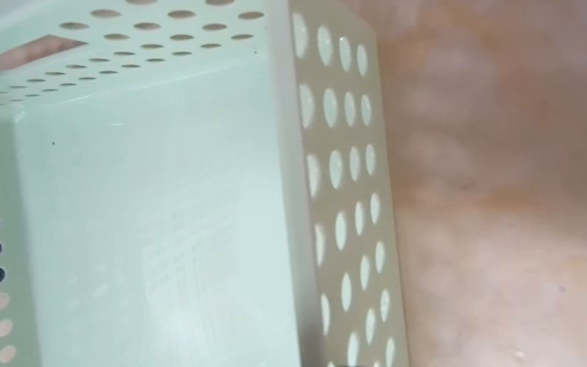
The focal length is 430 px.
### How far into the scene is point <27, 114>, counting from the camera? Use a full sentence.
The camera sees point <27, 114> at a depth of 24.7 cm.

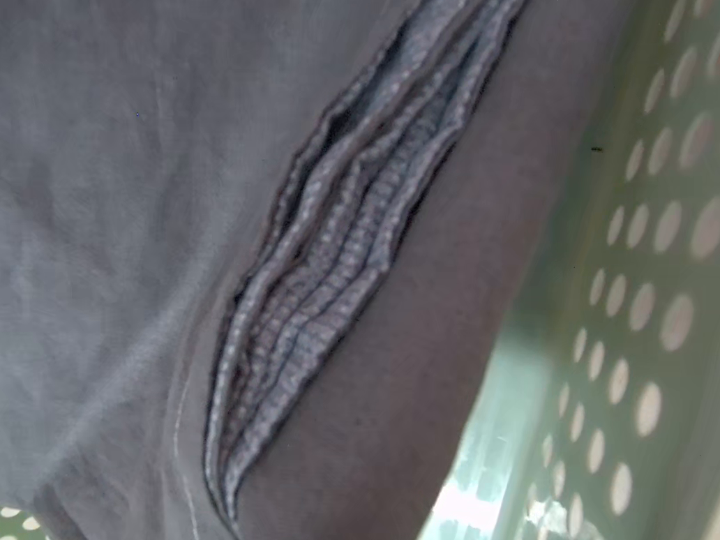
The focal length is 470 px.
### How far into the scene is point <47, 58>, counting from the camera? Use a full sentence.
The camera sees point <47, 58> at a depth of 11.0 cm.

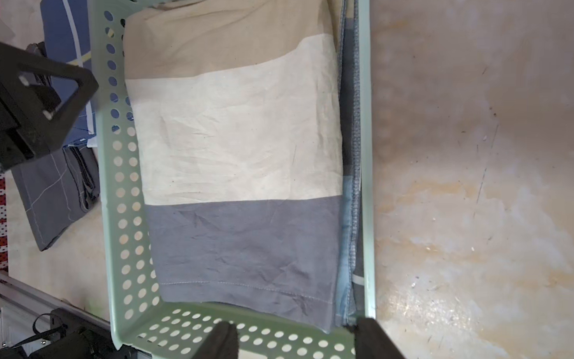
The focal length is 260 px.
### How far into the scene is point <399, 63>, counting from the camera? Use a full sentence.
The camera sees point <399, 63> at a depth of 22.5 cm.

